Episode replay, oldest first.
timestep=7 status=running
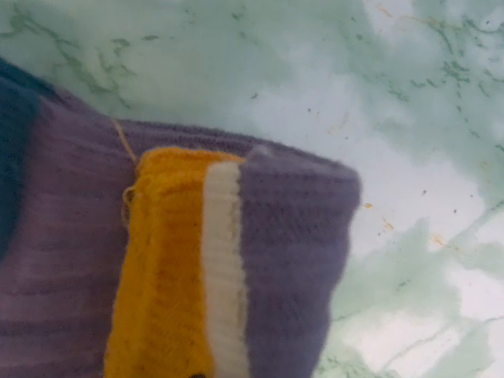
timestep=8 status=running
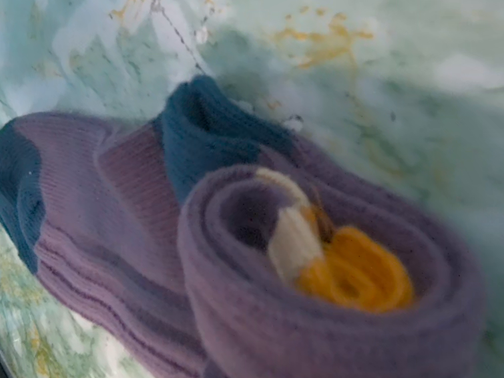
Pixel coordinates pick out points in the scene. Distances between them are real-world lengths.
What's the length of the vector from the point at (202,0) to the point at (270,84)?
0.031 m
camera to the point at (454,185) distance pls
0.079 m
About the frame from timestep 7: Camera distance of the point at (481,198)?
0.173 m
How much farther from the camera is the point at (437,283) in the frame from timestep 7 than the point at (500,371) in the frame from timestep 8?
0.093 m
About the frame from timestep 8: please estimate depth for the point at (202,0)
0.112 m
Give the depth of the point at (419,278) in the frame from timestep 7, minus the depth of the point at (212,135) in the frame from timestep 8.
0.068 m
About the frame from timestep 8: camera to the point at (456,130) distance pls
0.077 m
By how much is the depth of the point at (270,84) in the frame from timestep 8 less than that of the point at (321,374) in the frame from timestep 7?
0.058 m
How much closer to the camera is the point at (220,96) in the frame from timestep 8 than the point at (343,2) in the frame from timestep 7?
0.020 m
